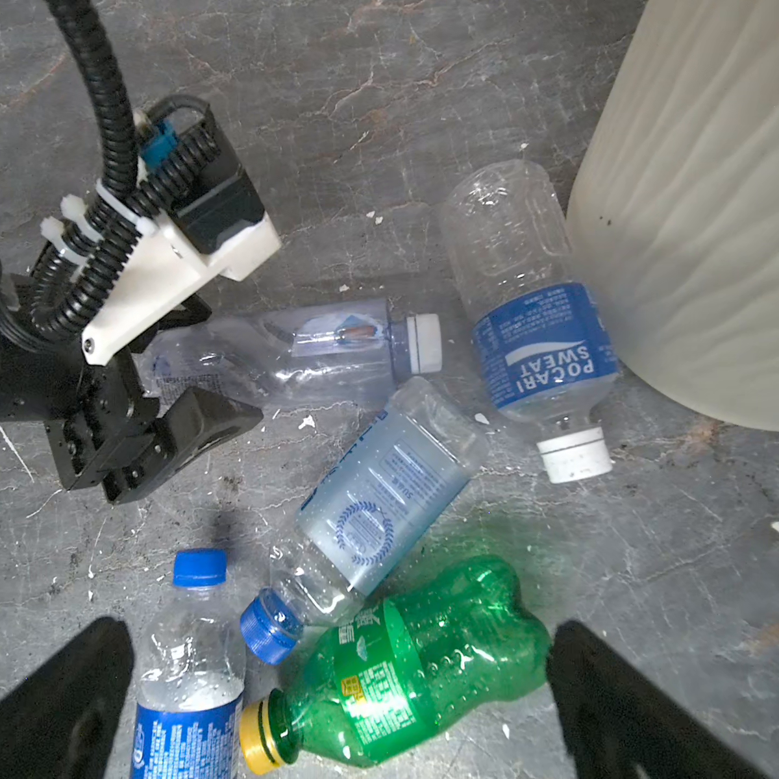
<question>If y coordinates were measured upward from the bottom edge of the photo, which of the blue-labelled bottle seen at (189, 674) or the Pocari Sweat bottle seen at (533, 317) would have the smaller y?</question>
<answer>The blue-labelled bottle.</answer>
<question>To slide the green bottle seen at (417, 667) horizontally in the image until it touches the blue-labelled bottle seen at (189, 674), which way does the green bottle seen at (417, 667) move, left or right?</question>
<answer>Left.</answer>
<question>Which side should I shove the Pocari Sweat bottle seen at (533, 317) from, left or right, so it slides out of the frame across the closer side edge?</question>
<answer>Left.</answer>
<question>Putting the Pocari Sweat bottle seen at (533, 317) into the spot the blue-labelled bottle seen at (189, 674) currently occupies means moving it which way in the image, left or right?</question>
<answer>Left.</answer>
